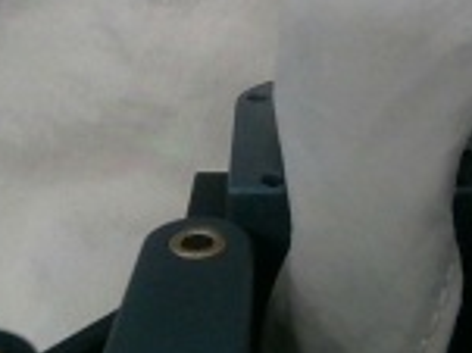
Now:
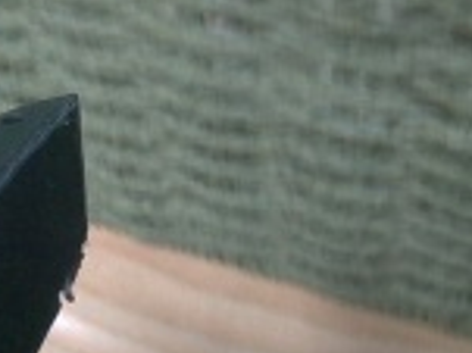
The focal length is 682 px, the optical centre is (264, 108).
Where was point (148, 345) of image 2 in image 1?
out of view
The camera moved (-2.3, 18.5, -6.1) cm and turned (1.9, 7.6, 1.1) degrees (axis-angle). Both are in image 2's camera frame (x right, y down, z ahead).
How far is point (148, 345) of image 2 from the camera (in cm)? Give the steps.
In image 1: out of view, so can't triangulate
Depth by eye ≈ 17.4 cm
